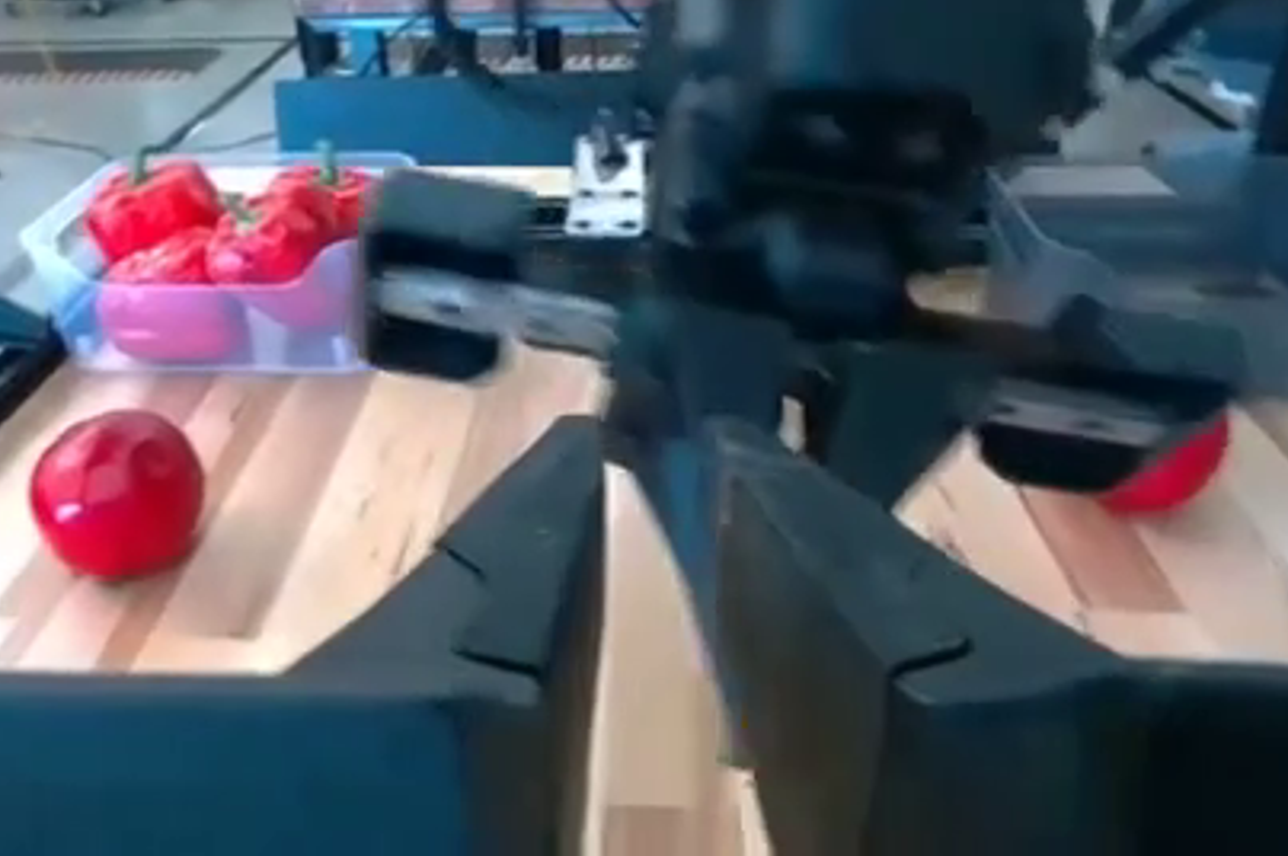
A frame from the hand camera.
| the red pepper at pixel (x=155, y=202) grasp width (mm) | 75 |
